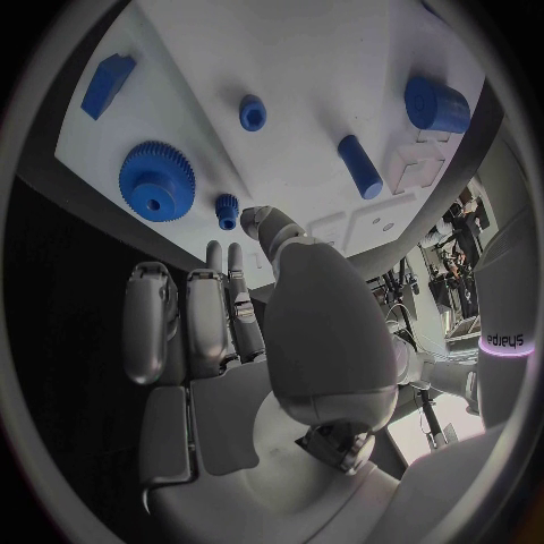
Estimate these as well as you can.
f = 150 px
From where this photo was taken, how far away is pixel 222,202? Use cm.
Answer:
About 12.4 cm.
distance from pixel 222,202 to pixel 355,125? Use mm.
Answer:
About 113 mm.
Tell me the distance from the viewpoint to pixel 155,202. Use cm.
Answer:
About 9.3 cm.
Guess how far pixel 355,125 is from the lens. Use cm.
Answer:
About 7.5 cm.
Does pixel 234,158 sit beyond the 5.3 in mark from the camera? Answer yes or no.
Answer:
No.
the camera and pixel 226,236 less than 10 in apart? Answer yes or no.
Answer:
Yes.
